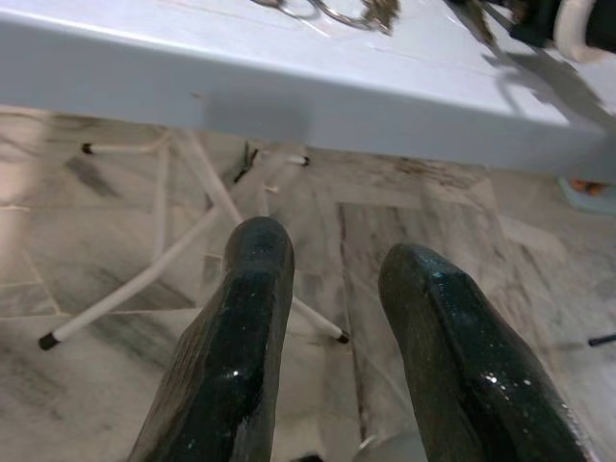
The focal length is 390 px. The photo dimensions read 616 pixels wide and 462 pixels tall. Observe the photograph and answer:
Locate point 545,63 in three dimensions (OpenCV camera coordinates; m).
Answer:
(0.156, -0.112, 0.260)

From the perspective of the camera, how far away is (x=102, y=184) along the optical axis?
0.94 metres

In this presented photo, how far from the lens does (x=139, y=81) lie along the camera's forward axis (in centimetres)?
15.8

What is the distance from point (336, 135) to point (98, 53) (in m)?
0.11

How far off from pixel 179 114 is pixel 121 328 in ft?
2.46

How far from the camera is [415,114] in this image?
0.644 ft

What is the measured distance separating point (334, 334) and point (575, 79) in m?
0.74

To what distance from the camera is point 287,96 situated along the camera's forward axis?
0.17m

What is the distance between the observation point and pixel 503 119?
20.9cm

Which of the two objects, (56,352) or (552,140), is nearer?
(552,140)

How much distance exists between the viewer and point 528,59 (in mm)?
254

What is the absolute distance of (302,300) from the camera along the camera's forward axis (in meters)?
0.95

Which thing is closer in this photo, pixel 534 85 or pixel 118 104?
pixel 118 104

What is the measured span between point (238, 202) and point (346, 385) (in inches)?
20.01

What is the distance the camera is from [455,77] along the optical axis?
20.8cm

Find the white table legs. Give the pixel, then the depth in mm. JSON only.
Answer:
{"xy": [172, 250], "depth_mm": 724}

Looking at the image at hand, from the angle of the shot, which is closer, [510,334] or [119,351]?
[510,334]

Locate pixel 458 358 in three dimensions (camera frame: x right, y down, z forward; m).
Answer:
(0.023, 0.020, 0.060)
